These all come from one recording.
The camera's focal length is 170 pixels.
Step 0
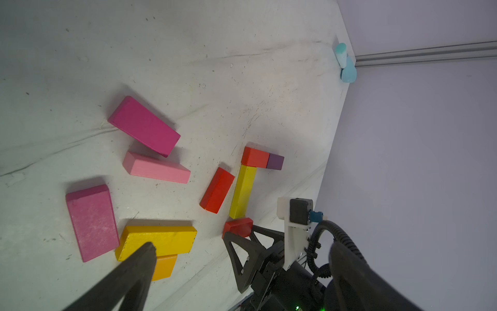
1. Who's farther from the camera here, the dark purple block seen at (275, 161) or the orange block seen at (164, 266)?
the dark purple block
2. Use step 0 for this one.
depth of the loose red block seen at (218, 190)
26.0 cm
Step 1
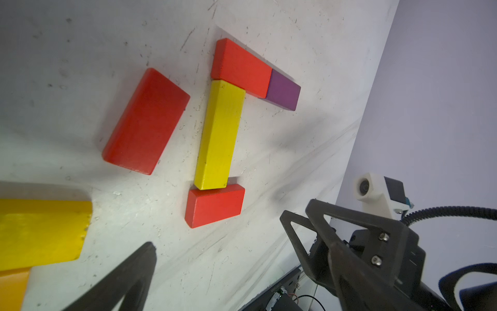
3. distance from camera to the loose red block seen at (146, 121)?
11.2 cm
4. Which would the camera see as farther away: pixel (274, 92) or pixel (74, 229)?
pixel (274, 92)
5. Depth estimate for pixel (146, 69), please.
11.3 cm
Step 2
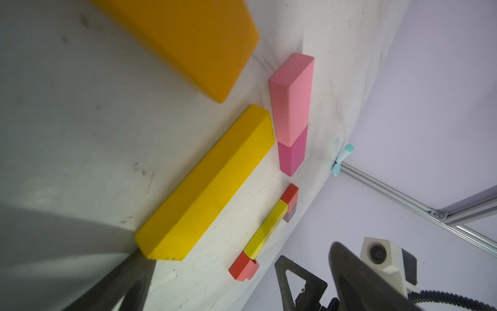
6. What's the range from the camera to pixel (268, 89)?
11.2 cm
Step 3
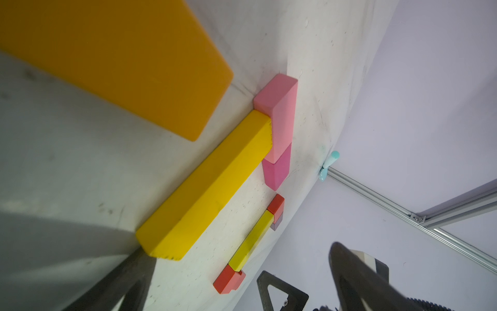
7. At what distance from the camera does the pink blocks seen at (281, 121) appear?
11.8 cm
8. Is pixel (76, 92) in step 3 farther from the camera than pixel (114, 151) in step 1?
no
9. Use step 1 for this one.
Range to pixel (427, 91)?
41.9 cm
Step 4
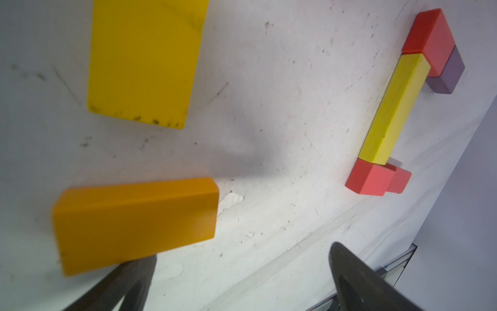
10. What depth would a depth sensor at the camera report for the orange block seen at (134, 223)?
7.1 cm
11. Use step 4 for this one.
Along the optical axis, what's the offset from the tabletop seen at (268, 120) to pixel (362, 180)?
6.0 cm
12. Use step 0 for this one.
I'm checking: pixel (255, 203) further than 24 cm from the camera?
yes
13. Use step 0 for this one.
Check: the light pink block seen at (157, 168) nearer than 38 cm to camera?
yes
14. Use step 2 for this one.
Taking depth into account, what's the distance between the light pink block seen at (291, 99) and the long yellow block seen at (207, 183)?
7.0 cm
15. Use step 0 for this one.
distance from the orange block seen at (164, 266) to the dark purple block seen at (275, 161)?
24.7 cm
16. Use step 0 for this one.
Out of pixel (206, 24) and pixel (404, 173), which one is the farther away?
pixel (404, 173)
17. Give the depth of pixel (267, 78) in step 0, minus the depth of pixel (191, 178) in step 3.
21.4 cm
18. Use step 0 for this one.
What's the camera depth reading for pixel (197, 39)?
20.3 cm
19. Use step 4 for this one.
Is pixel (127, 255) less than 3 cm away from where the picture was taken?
no
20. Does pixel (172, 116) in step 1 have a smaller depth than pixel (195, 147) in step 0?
yes
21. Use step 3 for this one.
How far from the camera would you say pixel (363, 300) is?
7.3 cm
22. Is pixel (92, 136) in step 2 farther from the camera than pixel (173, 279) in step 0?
no
